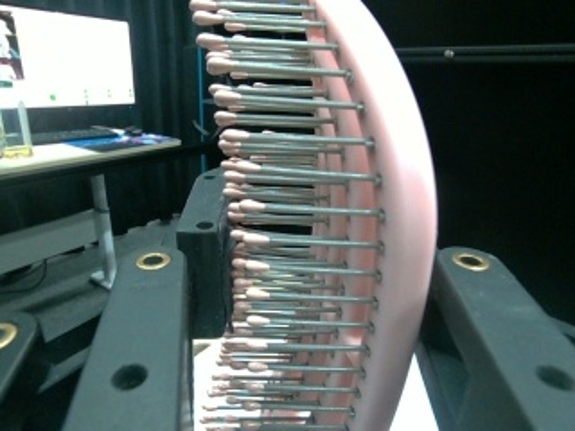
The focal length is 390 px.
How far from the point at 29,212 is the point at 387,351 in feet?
6.650

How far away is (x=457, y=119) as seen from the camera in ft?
3.546

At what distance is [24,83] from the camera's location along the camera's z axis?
1.344 metres

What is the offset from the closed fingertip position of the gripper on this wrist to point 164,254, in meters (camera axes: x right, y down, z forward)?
(-0.028, 0.006, -0.035)

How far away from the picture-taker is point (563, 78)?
94.3 cm

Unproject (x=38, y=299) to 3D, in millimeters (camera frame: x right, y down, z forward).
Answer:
(-1122, 377, 1683)

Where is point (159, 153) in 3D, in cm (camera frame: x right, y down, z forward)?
(-41.8, -20.1, 124.2)

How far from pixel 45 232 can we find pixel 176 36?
140.1 centimetres

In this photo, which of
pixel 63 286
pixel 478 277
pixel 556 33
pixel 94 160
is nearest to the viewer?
pixel 478 277

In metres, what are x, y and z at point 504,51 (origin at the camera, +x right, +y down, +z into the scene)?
(0.530, -0.404, 0.986)

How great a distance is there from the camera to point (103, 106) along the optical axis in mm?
1603

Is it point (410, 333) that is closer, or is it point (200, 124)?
point (410, 333)

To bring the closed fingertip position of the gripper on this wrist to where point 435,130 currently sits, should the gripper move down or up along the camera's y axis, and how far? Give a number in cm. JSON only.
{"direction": "up", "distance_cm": 24.1}

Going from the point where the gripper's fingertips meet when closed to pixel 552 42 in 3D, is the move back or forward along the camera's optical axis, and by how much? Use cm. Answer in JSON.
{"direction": "forward", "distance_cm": 83.4}

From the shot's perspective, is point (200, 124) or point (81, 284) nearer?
point (81, 284)

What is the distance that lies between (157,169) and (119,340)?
2.530 m

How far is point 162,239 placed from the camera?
2.312 metres

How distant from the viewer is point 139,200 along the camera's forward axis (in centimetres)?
238.6

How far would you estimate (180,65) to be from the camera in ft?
7.720

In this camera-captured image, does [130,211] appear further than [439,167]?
Yes

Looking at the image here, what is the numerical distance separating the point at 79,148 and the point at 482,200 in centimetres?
123.1

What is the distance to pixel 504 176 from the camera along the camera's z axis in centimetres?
105.5

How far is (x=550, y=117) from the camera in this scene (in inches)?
38.28

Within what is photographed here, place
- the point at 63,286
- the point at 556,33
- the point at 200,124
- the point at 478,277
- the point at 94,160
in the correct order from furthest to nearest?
the point at 200,124, the point at 63,286, the point at 94,160, the point at 556,33, the point at 478,277

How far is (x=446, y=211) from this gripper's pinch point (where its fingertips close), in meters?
1.138

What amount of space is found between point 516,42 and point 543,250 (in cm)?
52.9

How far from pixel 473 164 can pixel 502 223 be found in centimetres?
17.7
